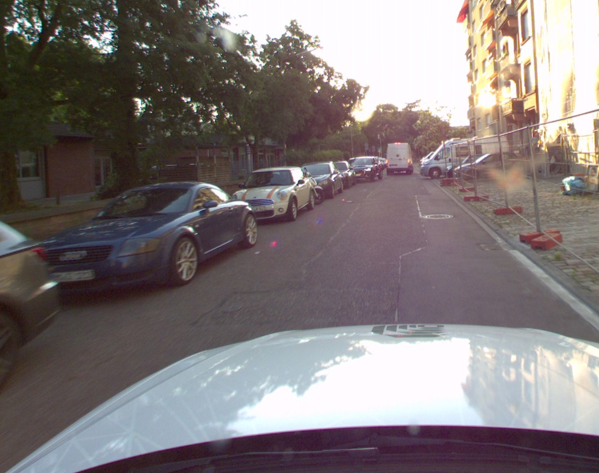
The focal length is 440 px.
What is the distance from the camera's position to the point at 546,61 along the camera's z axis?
18418mm

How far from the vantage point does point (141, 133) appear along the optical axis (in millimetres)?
14744

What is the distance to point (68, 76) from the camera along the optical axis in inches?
484

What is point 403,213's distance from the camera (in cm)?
1196

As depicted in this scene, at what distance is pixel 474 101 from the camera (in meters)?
51.6

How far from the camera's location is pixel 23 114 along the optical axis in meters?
11.8

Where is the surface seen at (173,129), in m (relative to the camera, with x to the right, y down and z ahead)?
(-4.58, -4.03, 17.74)

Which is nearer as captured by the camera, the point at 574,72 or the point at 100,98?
the point at 100,98

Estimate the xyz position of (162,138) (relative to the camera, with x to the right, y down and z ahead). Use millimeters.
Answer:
(-4292, -3209, 15426)

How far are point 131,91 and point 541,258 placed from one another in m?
13.8

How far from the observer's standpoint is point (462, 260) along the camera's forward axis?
6.42 meters

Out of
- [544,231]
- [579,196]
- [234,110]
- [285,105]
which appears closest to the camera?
[544,231]

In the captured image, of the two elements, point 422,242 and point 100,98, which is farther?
point 100,98

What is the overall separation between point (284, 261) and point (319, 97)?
3096 centimetres

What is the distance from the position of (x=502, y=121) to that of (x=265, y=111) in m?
22.6

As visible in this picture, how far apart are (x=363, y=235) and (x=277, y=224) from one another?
3.33 meters

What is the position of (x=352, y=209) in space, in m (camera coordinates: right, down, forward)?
(1.61, -0.78, 13.54)

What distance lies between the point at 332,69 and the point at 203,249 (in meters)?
34.4

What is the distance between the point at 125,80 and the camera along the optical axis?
1412 centimetres

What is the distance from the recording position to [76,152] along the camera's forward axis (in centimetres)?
2765

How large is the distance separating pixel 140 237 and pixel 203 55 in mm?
7017

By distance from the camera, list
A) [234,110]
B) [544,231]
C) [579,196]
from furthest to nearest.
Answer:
[234,110] → [579,196] → [544,231]
